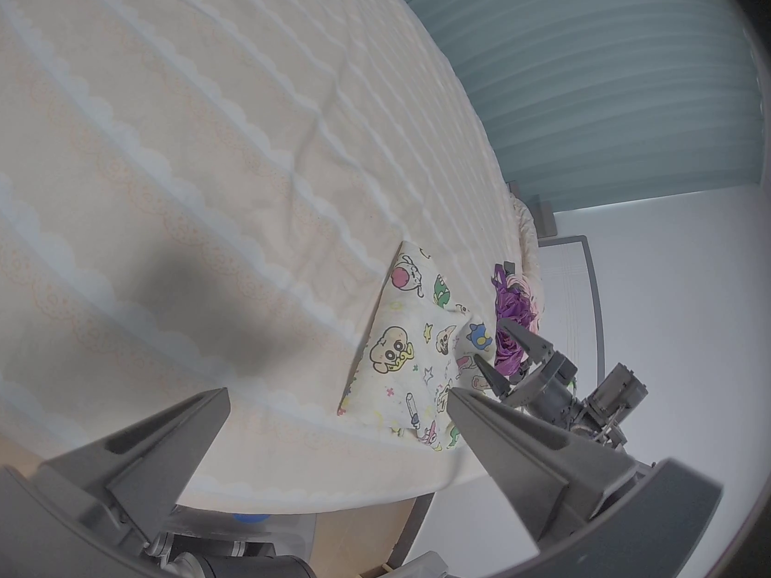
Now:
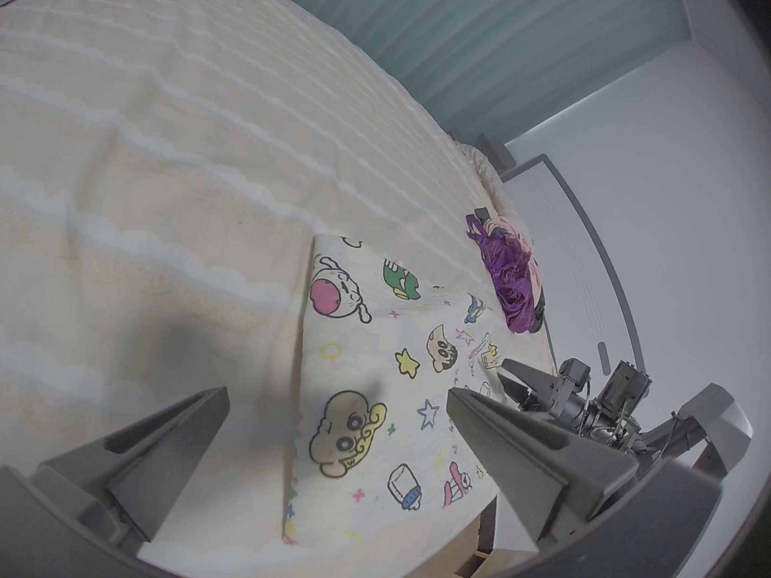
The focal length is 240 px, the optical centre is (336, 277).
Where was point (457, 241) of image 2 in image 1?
[482, 280]
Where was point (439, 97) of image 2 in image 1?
[512, 149]
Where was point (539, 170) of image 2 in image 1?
[575, 247]
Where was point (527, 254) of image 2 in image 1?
[532, 315]
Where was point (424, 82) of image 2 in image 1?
[504, 130]
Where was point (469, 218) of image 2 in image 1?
[497, 267]
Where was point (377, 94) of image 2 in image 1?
[463, 136]
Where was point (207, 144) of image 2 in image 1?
[362, 154]
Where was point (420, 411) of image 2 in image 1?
[426, 370]
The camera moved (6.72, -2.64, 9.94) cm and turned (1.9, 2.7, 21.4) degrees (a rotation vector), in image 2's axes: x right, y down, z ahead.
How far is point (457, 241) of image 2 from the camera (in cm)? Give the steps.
Same point in image 1: (482, 280)
Lens distortion: too large to triangulate
Estimated depth ≈ 44.2 cm
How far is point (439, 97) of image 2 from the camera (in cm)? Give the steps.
Same point in image 1: (512, 149)
Lens distortion: too large to triangulate
Estimated depth ≈ 116.9 cm
